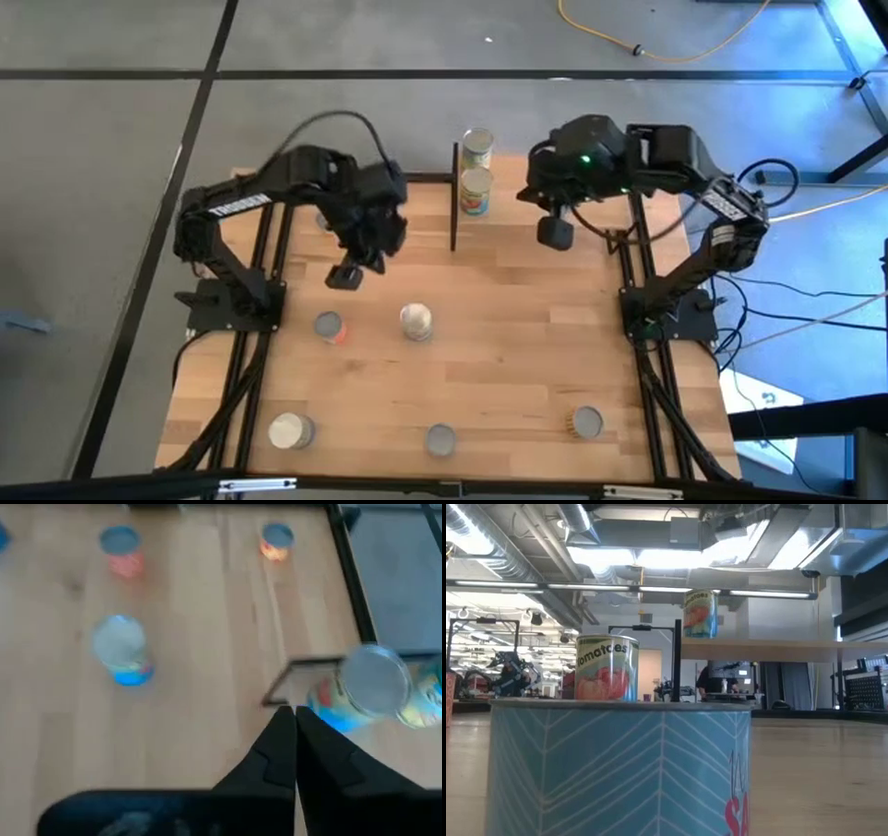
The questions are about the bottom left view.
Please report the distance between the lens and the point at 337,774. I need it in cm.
6.0 cm

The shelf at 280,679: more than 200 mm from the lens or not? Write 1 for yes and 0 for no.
1

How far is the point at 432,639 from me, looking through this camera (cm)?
159.1 cm

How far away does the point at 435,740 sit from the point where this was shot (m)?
0.358 m

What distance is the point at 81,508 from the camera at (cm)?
62.6 cm

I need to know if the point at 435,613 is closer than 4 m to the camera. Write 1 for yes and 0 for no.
1

